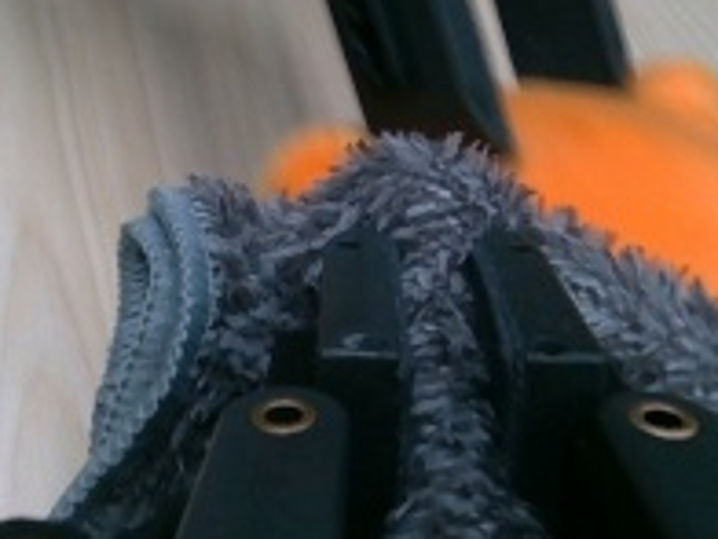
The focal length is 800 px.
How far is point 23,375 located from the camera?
17.7 centimetres

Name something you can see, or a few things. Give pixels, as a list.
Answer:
- grey fuzzy cloth (705, 397)

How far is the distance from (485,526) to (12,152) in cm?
18.0

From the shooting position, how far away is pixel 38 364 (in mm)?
180

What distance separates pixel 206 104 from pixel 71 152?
4.5 cm

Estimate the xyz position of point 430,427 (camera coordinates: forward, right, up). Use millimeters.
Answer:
(80, 7, -16)

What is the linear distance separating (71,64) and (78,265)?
72mm

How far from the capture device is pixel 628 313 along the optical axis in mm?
94

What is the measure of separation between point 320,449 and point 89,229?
0.516 ft

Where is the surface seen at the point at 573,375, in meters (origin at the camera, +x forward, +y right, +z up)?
(0.071, 0.019, -0.009)

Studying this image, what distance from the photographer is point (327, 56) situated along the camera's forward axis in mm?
271

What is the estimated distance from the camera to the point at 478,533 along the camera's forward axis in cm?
7.3

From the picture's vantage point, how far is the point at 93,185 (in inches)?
8.33

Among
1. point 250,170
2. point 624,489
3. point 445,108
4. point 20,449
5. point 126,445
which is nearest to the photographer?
point 624,489

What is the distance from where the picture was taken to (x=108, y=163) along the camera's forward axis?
0.713 ft

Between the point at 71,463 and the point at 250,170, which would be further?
the point at 250,170

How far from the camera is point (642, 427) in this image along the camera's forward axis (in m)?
0.067

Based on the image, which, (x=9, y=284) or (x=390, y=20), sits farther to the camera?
(x=9, y=284)
